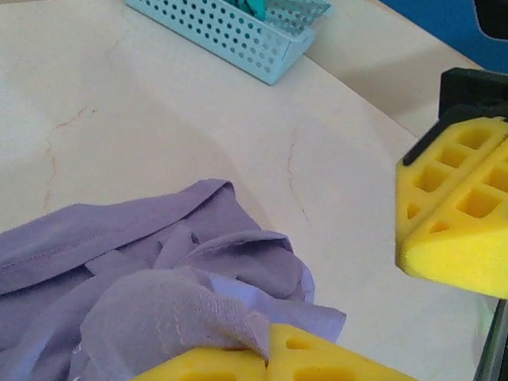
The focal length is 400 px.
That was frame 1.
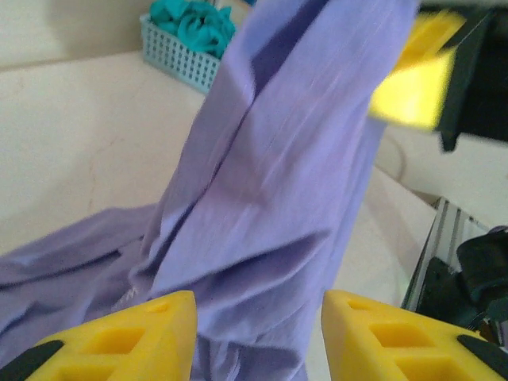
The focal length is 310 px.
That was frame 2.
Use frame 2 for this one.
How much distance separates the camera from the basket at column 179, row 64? Approx. 24.5 inches
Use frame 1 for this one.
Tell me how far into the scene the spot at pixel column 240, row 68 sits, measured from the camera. Approx. 23.7 inches
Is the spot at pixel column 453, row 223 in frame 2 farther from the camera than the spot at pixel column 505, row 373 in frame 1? Yes
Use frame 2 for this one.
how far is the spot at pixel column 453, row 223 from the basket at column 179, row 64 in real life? Approx. 25.4 inches
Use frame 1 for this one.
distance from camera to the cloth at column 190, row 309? Approx. 3.3 inches
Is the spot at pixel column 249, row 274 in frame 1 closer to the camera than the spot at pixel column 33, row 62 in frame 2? Yes
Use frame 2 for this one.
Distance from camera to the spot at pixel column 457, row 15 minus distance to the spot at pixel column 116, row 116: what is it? Approx. -14.5 inches
